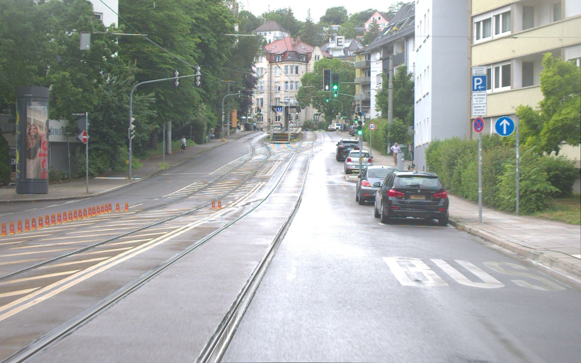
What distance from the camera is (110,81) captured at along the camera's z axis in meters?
58.1

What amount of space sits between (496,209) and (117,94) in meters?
30.8

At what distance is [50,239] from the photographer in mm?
20618

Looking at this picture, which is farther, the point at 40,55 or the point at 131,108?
the point at 131,108

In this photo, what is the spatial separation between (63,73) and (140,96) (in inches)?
470

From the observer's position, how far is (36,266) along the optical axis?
50.3 feet

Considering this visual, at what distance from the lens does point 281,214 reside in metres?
29.6

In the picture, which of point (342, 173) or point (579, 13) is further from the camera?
point (342, 173)

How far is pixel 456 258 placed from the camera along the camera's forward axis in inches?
684

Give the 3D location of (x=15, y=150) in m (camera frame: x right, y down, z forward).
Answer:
(-15.26, -1.53, 58.00)

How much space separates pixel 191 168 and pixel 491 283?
54963 millimetres

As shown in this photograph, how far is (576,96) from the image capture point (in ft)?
118

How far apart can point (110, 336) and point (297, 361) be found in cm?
200

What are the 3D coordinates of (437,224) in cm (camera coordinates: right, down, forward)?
(386, 121, 2690)

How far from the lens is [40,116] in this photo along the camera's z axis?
46.6 meters

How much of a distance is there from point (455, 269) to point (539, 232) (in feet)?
25.1

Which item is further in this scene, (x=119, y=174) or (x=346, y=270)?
(x=119, y=174)

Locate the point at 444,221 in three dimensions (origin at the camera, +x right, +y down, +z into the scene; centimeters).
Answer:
(422, 118, 2810)

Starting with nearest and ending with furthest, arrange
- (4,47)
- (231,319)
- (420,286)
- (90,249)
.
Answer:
(231,319), (420,286), (90,249), (4,47)

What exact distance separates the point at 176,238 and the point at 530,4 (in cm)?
3549

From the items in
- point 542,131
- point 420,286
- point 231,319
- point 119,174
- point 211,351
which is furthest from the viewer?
point 119,174

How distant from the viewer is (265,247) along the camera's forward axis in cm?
1857

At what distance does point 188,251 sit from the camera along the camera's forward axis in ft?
57.6
